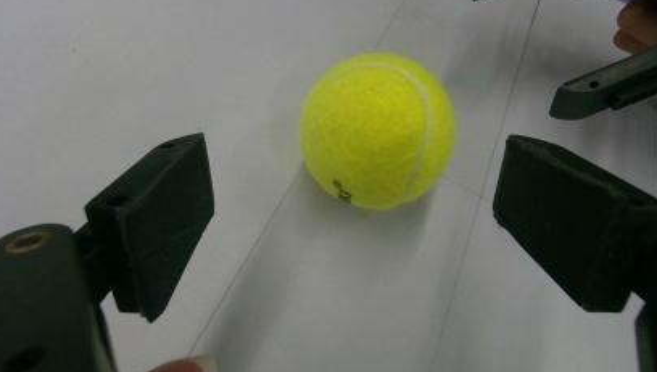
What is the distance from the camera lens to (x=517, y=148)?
0.286 ft

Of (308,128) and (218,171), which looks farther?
(218,171)

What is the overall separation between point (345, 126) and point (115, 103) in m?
0.122

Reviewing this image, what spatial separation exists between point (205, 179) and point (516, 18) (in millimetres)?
287

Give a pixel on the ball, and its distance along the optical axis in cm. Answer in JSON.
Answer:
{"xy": [377, 131], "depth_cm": 12.4}

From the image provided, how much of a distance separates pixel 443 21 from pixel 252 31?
0.140 meters

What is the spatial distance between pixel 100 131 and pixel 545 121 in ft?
0.851

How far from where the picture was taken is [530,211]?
0.083 meters

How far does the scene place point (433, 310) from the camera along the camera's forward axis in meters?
0.161

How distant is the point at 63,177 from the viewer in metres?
0.153

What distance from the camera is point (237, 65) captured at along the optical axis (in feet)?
0.649

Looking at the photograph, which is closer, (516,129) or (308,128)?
(308,128)

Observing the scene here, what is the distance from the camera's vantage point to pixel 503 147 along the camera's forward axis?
212mm

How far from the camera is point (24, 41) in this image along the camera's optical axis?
177 millimetres

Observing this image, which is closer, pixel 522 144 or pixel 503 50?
pixel 522 144

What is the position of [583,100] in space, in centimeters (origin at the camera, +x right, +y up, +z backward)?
(10.6, 3.5, -14.3)

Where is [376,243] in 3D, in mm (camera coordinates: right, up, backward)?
(23, -28, -169)

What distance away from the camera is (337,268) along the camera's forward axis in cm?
16.0
